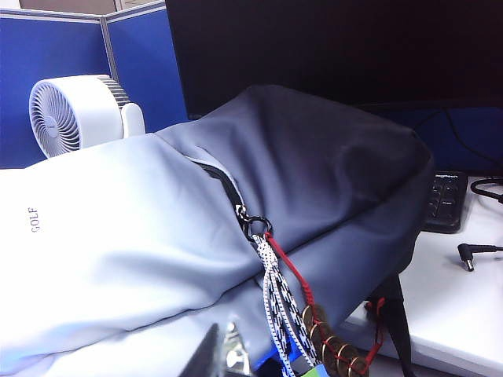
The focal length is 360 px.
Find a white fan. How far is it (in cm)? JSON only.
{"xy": [77, 111], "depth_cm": 73.1}
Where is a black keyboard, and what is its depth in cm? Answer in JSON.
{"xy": [448, 192], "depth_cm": 49.5}
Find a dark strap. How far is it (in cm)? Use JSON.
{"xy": [394, 316], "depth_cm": 30.3}
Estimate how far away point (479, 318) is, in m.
0.299
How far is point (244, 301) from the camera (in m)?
0.263
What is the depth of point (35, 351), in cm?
23.6
